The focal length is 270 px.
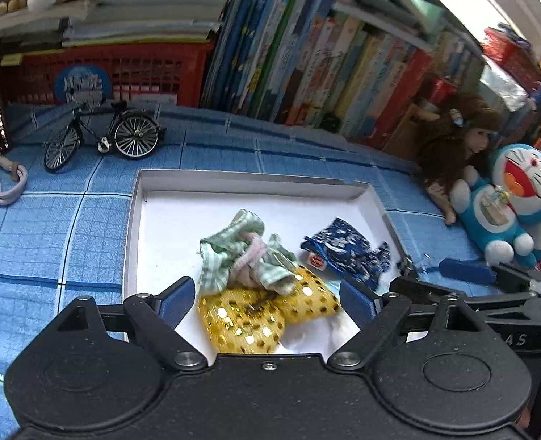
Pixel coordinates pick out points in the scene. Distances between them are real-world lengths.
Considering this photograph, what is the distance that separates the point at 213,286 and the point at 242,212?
67 mm

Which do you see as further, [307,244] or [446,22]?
[446,22]

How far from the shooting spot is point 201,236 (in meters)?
0.269

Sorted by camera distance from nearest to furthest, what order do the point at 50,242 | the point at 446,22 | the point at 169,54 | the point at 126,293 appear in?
the point at 126,293 < the point at 50,242 < the point at 169,54 < the point at 446,22

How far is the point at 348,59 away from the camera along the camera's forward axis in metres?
0.387

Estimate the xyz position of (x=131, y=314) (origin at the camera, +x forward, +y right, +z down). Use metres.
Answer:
(0.081, -0.048, 0.033)

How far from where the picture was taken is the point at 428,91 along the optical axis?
42.1cm

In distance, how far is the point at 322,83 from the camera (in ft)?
1.372

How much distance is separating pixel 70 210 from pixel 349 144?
458mm

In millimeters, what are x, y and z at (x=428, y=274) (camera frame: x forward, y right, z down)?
(337, 228, 79)

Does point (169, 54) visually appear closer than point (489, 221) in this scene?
Yes

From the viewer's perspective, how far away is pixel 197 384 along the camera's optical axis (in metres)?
0.051

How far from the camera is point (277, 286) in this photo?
0.685 ft

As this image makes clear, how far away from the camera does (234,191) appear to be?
312mm

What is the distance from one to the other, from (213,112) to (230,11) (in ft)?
0.502

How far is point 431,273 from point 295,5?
0.430 m

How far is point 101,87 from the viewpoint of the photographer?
0.972 ft

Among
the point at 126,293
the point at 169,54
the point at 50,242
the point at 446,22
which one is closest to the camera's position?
the point at 126,293

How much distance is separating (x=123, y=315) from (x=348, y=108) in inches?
19.73

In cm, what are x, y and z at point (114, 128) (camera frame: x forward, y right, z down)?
(30.3, -20.8, -12.1)

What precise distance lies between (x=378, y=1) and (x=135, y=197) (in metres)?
0.438

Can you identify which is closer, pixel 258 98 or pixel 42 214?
pixel 42 214

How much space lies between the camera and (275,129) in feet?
1.362
